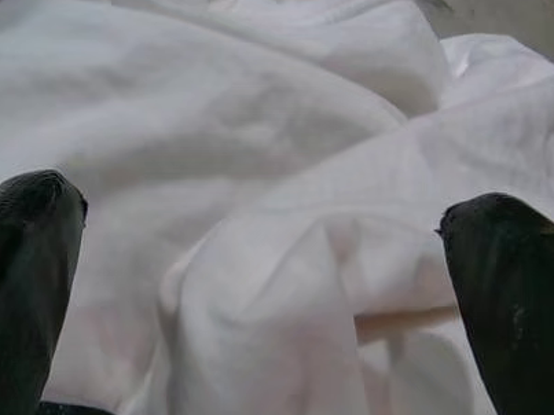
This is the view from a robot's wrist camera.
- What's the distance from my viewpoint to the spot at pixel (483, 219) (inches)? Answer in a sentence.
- In camera coordinates, the spot at pixel (483, 219) has a depth of 3.7 inches.
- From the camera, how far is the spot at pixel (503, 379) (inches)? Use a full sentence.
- The distance from the camera to the spot at pixel (503, 379) comes out to 3.4 inches.
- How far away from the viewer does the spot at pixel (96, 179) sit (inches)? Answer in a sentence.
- The picture puts the spot at pixel (96, 179) at a depth of 5.9 inches.
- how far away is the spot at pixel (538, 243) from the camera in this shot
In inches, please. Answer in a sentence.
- The distance from the camera to the spot at pixel (538, 243) is 3.1 inches.
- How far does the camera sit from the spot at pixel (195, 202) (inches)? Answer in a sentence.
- Relative to the camera, the spot at pixel (195, 202) sits at a depth of 6.4 inches.
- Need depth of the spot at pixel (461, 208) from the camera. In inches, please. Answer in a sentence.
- The camera depth at the spot at pixel (461, 208) is 4.1 inches.
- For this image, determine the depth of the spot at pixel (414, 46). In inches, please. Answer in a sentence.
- In this image, the depth of the spot at pixel (414, 46) is roughly 8.3 inches.
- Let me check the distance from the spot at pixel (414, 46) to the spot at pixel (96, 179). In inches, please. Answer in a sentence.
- The distance separating the spot at pixel (414, 46) and the spot at pixel (96, 179) is roughly 5.1 inches.
